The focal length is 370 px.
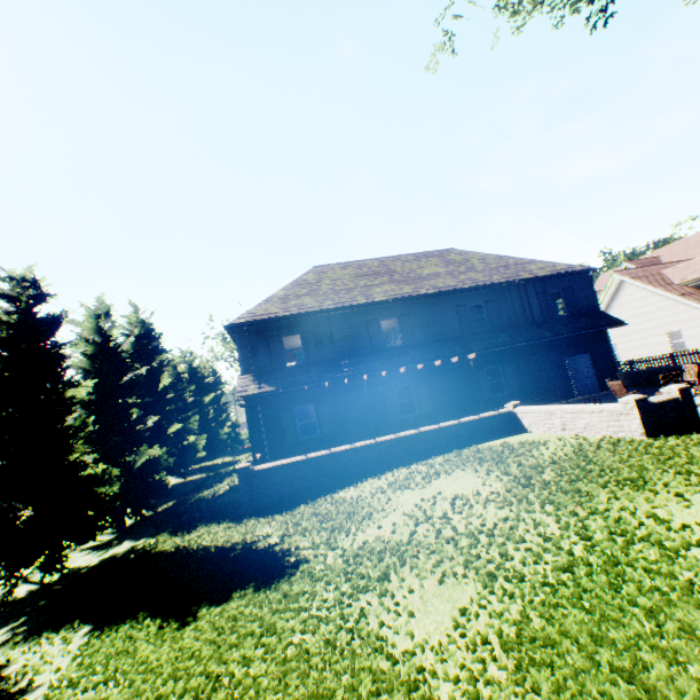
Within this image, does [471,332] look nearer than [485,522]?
No

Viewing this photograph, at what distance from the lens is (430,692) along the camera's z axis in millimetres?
3275

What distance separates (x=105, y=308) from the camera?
60.7 ft

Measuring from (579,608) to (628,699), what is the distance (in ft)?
3.39

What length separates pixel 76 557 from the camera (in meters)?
14.6

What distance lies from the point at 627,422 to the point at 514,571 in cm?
670

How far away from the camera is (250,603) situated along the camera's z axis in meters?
6.11

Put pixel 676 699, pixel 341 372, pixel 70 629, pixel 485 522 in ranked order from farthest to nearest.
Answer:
pixel 341 372 > pixel 70 629 > pixel 485 522 > pixel 676 699

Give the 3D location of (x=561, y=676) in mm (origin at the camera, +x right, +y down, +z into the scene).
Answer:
(1752, 2699, 3055)

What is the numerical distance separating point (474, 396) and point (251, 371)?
1133 centimetres

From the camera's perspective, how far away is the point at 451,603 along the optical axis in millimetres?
4492

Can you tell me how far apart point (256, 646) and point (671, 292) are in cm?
3059

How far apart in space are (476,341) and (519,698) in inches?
666

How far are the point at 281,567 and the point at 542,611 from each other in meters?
5.03

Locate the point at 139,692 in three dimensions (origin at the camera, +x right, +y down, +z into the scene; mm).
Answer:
(-2742, 4458, 4821)

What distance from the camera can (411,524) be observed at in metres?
7.33

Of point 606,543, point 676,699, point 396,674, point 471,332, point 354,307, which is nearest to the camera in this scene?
point 676,699

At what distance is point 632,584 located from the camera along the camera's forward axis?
379cm

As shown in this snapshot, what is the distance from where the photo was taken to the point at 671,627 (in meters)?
3.20

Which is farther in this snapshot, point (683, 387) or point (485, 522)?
point (683, 387)

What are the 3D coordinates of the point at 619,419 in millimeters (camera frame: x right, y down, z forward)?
(6903, 1795, 9407)

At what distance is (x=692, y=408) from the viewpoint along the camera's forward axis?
9.11 metres

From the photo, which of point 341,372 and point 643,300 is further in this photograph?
point 643,300
